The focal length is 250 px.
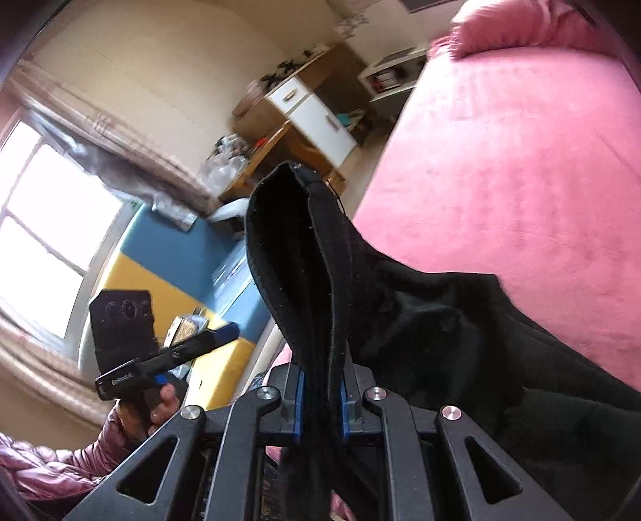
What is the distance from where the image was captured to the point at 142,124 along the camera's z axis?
3.362 feet

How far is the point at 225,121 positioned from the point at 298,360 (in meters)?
1.798

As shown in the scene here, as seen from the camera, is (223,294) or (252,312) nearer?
(252,312)

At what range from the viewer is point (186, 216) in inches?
42.69

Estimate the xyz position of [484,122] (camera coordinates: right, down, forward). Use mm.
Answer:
(277, -260, 276)

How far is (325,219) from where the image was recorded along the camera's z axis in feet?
0.292

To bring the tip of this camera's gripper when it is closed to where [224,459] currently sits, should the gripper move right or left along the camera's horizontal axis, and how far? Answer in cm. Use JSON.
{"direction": "left", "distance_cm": 2.5}

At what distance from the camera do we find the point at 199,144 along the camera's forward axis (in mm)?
1289

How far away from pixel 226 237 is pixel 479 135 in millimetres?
1241

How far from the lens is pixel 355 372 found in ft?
0.308

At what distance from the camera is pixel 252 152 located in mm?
1191

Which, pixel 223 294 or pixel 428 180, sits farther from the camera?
pixel 223 294

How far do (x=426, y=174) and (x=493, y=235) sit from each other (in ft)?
0.541

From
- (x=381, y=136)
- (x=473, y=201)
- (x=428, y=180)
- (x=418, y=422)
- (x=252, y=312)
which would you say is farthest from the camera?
(x=381, y=136)

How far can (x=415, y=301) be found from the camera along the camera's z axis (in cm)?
22.8

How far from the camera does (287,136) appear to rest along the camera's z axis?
1.139 meters

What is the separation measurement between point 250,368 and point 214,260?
0.665 meters

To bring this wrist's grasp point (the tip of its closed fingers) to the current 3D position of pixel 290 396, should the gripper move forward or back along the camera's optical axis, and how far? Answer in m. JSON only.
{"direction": "back", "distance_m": 0.046}

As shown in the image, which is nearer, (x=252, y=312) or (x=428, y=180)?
(x=428, y=180)

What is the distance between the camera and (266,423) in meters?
0.070

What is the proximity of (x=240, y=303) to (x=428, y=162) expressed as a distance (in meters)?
0.728

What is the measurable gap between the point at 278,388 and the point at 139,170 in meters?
1.381

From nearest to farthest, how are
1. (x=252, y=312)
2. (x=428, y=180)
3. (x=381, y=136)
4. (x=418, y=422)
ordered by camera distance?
(x=418, y=422), (x=428, y=180), (x=252, y=312), (x=381, y=136)

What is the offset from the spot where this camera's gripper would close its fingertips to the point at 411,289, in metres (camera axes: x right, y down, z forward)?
(0.092, -0.027, 0.104)

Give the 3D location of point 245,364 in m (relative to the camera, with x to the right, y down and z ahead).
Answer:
(-0.239, 0.282, 0.768)

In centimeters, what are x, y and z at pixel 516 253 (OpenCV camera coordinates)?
(19.1, -2.6, 18.0)

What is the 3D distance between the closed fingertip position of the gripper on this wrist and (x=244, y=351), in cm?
70.6
